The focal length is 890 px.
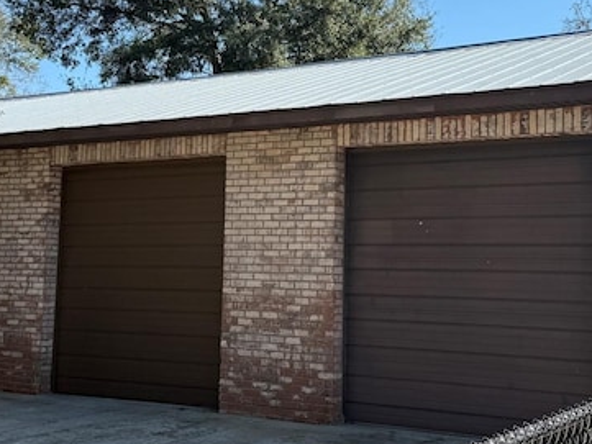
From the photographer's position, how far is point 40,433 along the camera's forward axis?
8.16 metres

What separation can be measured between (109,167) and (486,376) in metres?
4.98

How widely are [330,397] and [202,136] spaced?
3.03m

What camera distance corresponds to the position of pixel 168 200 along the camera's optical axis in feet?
32.4

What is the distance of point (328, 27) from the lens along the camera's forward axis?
25183 mm

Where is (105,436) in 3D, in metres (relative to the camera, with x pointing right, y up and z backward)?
(-1.66, -1.87, -7.96)

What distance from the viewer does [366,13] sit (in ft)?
87.0

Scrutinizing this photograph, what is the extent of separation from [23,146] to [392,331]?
16.0 feet

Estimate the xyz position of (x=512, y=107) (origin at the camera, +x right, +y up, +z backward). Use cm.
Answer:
(175, 93, -712)

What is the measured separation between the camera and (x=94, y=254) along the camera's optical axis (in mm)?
10396

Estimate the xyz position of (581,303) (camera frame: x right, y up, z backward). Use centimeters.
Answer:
(235, -67, -737)

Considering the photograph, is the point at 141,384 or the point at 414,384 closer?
the point at 414,384

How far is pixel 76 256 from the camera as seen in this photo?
10534mm

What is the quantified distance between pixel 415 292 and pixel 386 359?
0.69m

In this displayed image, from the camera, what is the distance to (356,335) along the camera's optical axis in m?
8.48

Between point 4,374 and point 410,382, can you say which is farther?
point 4,374

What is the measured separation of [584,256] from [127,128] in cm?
472

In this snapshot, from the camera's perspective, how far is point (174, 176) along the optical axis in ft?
32.3

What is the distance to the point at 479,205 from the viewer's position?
25.9 ft

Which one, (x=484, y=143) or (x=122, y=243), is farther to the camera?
(x=122, y=243)

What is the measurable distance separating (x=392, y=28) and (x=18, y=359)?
61.8 ft
